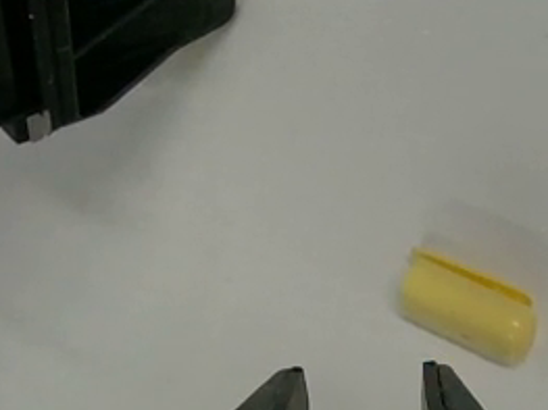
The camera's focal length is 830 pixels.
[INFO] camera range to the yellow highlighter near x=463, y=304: 24.1 centimeters
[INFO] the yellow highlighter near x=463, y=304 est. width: 2.2 centimeters
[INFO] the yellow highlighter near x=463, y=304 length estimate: 4.1 centimeters
